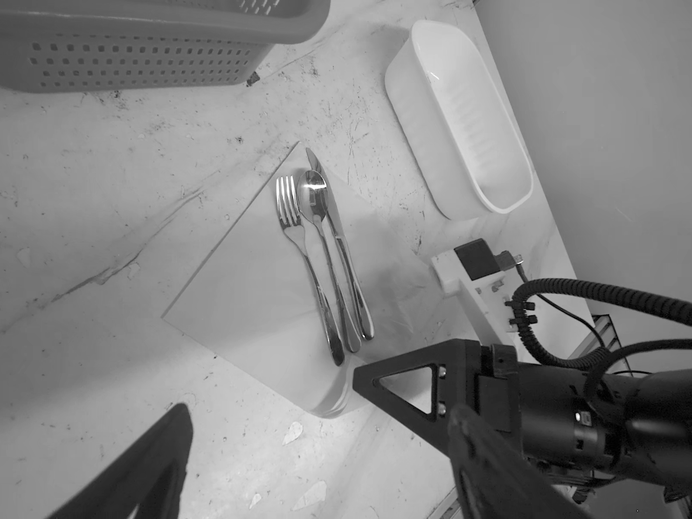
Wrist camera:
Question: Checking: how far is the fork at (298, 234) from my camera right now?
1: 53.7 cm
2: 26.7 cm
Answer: 2

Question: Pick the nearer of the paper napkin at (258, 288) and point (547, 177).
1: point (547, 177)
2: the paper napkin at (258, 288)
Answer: 2

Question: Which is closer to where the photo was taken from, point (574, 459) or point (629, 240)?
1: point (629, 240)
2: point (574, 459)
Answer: 2

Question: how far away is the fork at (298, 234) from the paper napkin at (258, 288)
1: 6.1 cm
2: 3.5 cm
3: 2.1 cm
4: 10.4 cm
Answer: 1

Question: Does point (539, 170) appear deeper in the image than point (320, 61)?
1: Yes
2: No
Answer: 1

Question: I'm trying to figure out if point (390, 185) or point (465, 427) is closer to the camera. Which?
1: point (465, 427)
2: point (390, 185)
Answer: 1

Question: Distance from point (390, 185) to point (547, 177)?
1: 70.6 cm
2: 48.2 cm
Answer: 2

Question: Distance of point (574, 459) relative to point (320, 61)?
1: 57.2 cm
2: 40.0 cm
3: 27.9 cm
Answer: 2

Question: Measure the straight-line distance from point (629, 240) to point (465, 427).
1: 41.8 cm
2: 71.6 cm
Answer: 2

